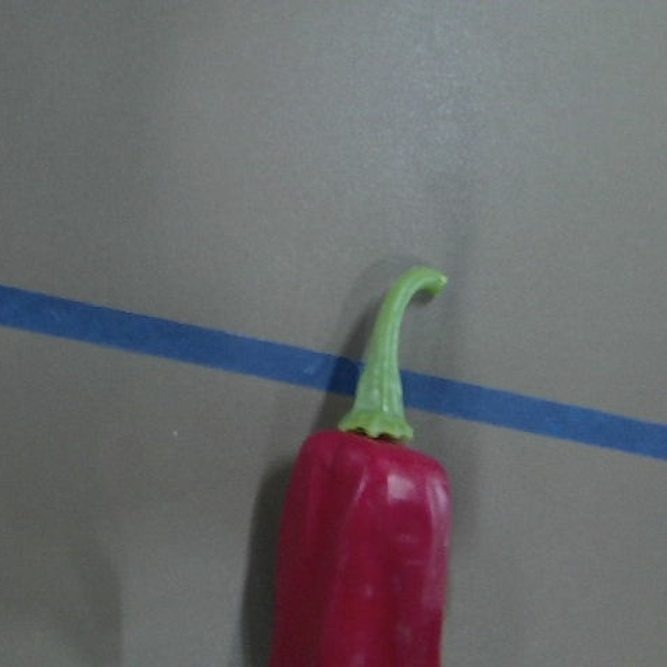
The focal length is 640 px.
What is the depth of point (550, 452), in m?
0.18
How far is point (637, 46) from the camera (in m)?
0.20
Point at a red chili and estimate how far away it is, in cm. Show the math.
Pixel: (364, 531)
Endpoints: (296, 463), (444, 474)
Span in pixels = √((444 - 296)² + (474 - 463)²) = 148 px
Actual span ≈ 3.3 cm
Depth = focal length × actual span / span in pixels = 640 × 3.3 / 148 = 14.3 cm
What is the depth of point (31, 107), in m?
0.17
